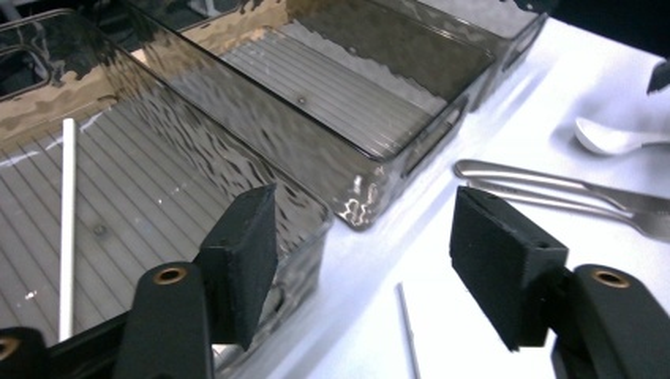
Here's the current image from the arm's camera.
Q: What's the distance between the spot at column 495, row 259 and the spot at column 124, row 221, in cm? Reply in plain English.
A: That's roughly 23.5 centimeters.
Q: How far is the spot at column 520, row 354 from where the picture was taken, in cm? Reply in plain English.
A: Looks like 20.5 centimeters.
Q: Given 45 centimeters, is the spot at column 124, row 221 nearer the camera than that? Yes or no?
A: Yes.
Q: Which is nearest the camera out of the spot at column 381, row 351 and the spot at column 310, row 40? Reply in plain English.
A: The spot at column 381, row 351, by the look of it.
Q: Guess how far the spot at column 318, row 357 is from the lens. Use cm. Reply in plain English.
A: Roughly 19.5 centimeters from the viewpoint.
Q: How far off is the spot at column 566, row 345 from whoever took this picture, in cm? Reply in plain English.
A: It's roughly 6.5 centimeters from the lens.
